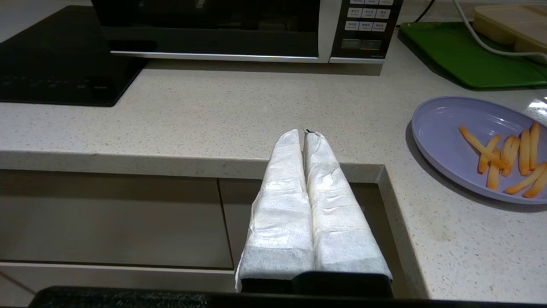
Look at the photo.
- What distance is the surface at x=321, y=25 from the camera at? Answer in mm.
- 433 mm
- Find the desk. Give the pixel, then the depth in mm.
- x=213, y=128, 387 mm
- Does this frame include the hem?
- nope
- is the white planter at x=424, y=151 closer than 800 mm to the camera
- not in frame
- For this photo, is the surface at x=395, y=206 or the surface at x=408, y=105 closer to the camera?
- the surface at x=395, y=206
